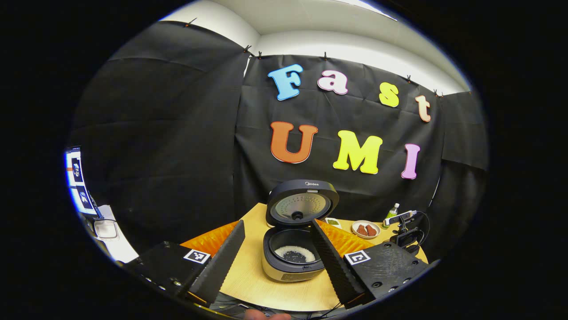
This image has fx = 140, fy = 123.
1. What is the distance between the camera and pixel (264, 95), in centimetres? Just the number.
90.9
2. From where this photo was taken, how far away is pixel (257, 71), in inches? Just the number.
34.8
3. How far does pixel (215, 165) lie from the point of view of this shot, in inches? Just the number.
33.4
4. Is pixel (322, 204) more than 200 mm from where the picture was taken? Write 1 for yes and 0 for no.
1
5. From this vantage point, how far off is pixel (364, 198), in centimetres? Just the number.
82.9
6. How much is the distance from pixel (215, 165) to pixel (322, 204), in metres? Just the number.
0.727
